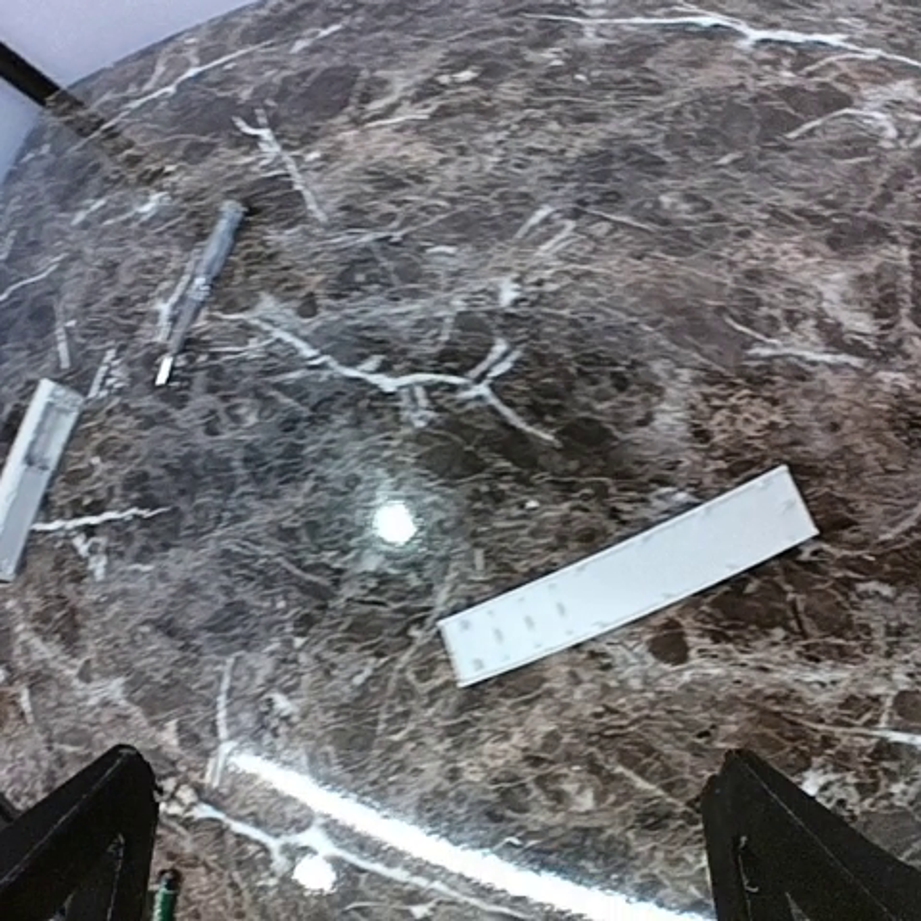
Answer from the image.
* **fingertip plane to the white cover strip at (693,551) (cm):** 13
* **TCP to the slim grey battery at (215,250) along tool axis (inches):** 14
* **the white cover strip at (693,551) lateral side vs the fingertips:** right
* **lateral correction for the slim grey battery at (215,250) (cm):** 14 left
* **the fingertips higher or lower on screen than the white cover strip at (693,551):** lower
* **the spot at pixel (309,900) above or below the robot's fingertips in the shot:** below
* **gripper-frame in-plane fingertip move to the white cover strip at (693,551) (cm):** 10 right and 4 down
